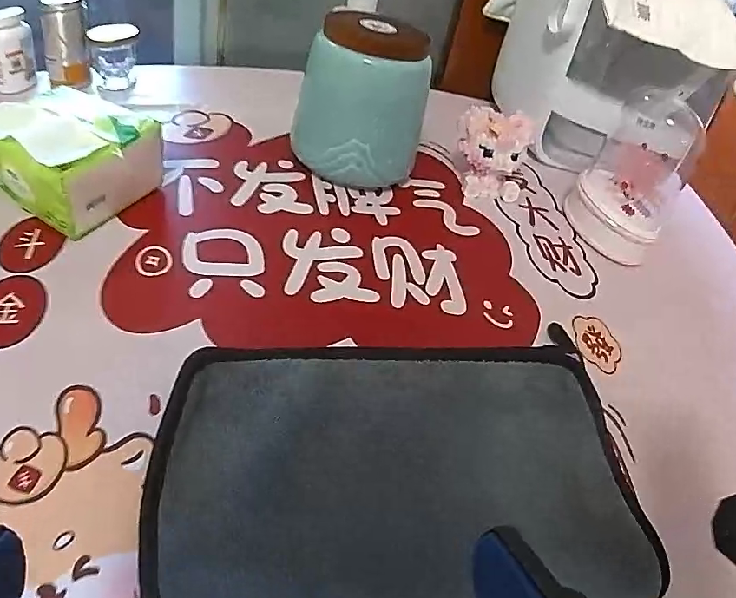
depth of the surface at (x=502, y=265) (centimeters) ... 45
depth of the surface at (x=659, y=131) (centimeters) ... 44
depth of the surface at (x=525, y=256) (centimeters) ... 47
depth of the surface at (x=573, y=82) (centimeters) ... 51
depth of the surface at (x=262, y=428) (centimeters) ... 28
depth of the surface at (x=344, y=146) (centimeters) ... 43
